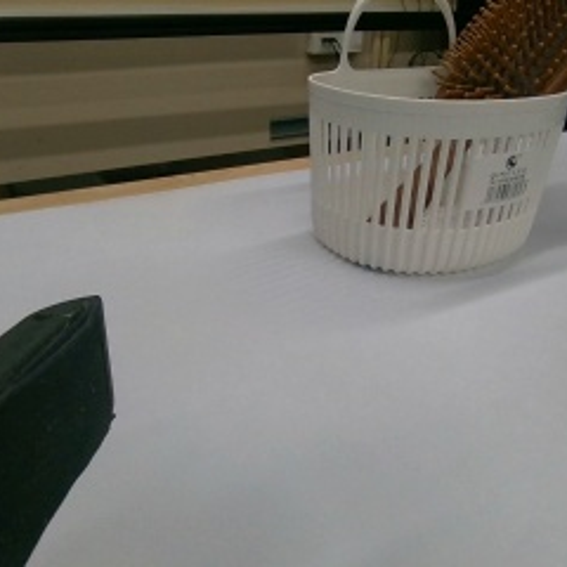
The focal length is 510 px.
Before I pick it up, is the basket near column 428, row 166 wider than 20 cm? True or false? false
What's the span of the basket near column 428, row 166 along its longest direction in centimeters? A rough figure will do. 14
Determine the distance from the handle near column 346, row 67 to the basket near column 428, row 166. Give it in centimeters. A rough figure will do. 10
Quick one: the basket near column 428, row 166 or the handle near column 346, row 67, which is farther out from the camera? handle
